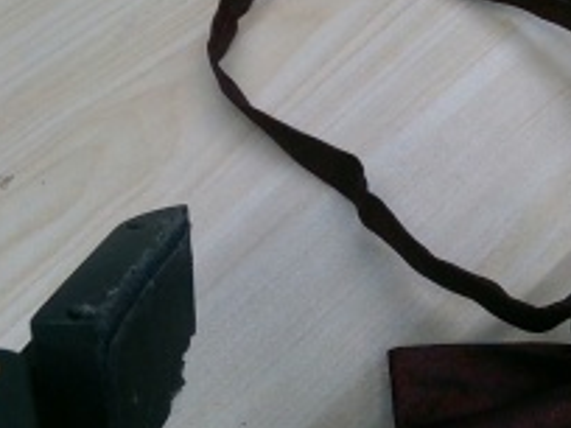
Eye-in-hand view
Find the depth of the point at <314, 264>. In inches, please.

Approximately 6.4 in

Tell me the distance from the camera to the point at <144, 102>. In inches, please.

Approximately 7.7 in

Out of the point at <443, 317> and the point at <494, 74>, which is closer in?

The point at <443, 317>

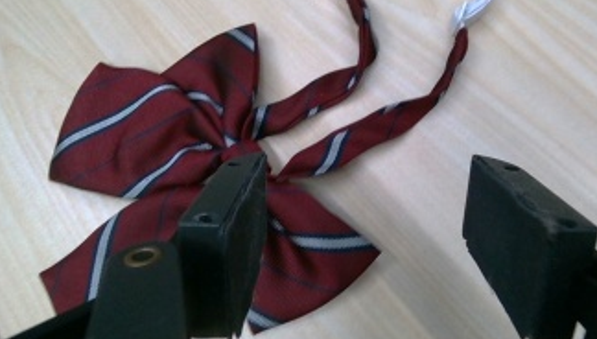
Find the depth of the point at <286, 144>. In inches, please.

Approximately 7.1 in

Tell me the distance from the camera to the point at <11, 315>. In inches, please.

Approximately 7.1 in

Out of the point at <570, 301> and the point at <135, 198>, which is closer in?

The point at <570, 301>

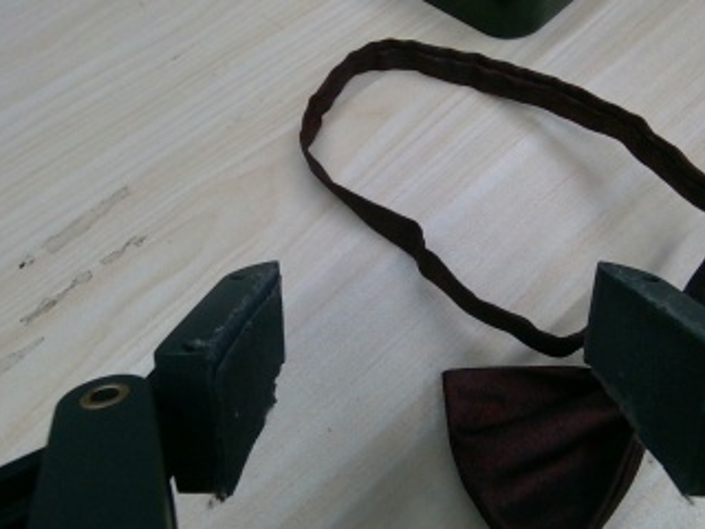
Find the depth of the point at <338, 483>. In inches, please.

Approximately 5.6 in

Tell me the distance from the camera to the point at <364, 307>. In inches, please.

Approximately 6.5 in

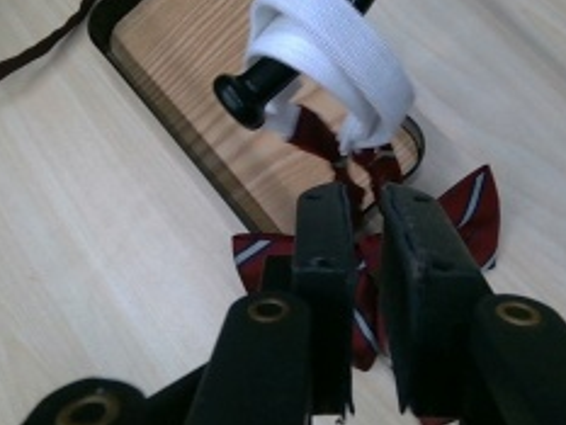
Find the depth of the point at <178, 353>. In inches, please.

Approximately 11.9 in

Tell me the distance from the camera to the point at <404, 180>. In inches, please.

Approximately 11.1 in

